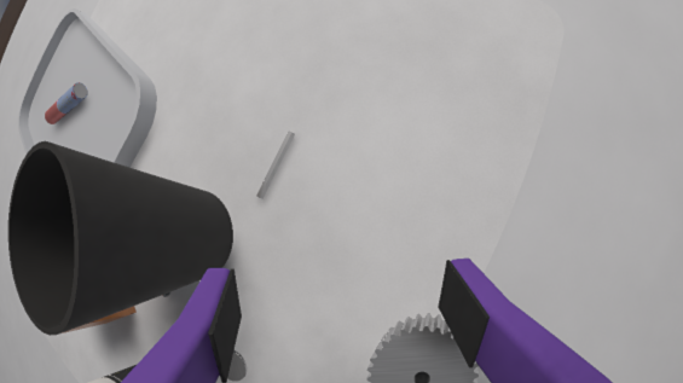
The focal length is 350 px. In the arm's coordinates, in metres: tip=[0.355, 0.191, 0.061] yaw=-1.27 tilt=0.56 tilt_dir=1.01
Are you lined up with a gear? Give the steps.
Gear: pixel (421, 357)
Spot straight below the gripper: (382, 264)
Gap right in the image ≈ 0.022 m
Gap up in the image ≈ -0.040 m
Image right, in the arm's axes = (cos(yaw), sin(yaw)) = (cos(-1.27), sin(-1.27)) = (0.296, -0.955)
Image up, in the arm's axes = (-sin(yaw), cos(yaw)) = (0.955, 0.296)
Move = gap right × image right + gap up × image up = 0.022 × (0.296, -0.955) + (-0.040) × (0.955, 0.296) = (-0.032, -0.033) m
Goal = tip + move = (0.355, 0.191) + (-0.032, -0.033) = (0.323, 0.158) m
Distance to move = √((-0.032)² + (-0.033)²) = 0.046 m
Lined up (within 0.02 m)? 0.046 ≥ 0.02, so no
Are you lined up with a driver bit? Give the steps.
Driver bit: pixel (275, 164)
Spot straight below the gripper: (382, 264)
Gap right in the image ≈ -0.057 m
Gap up in the image ≈ 0.055 m
Image right, in the arm's axes = (cos(yaw), sin(yaw)) = (cos(-1.27), sin(-1.27)) = (0.296, -0.955)
Image up, in the arm's axes = (-sin(yaw), cos(yaw)) = (0.955, 0.296)
Move = gap right × image right + gap up × image up = -0.057 × (0.296, -0.955) + 0.055 × (0.955, 0.296) = (0.036, 0.071) m
Goal = tip + move = (0.355, 0.191) + (0.036, 0.071) = (0.391, 0.262) m
Distance to move = √(0.036² + 0.071²) = 0.080 m
Lined up (within 0.02 m)? 0.080 ≥ 0.02, so no
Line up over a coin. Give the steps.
Coin: pixel (237, 367)
Spot straight below the gripper: (382, 264)
Gap right in the image ≈ -0.090 m
Gap up in the image ≈ -0.070 m
Image right, in the arm's axes = (cos(yaw), sin(yaw)) = (cos(-1.27), sin(-1.27)) = (0.296, -0.955)
Image up, in the arm's axes = (-sin(yaw), cos(yaw)) = (0.955, 0.296)
Move = gap right × image right + gap up × image up = -0.090 × (0.296, -0.955) + (-0.070) × (0.955, 0.296) = (-0.093, 0.065) m
Goal = tip + move = (0.355, 0.191) + (-0.093, 0.065) = (0.262, 0.256) m
Distance to move = √((-0.093)² + 0.065²) = 0.113 m
Lined up to begin with (within 0.02 m)? 0.113 ≥ 0.02, so no
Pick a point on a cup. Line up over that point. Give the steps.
Cup: pixel (113, 236)
Spot straight below the gripper: (382, 264)
Gap right in the image ≈ -0.079 m
Gap up in the image ≈ 0.018 m
Image right, in the arm's axes = (cos(yaw), sin(yaw)) = (cos(-1.27), sin(-1.27)) = (0.296, -0.955)
Image up, in the arm's axes = (-sin(yaw), cos(yaw)) = (0.955, 0.296)
Move = gap right × image right + gap up × image up = -0.079 × (0.296, -0.955) + 0.018 × (0.955, 0.296) = (-0.006, 0.081) m
Goal = tip + move = (0.355, 0.191) + (-0.006, 0.081) = (0.349, 0.272) m
Distance to move = √((-0.006)² + 0.081²) = 0.081 m
Lined up to begin with (within 0.02 m)? 0.081 ≥ 0.02, so no
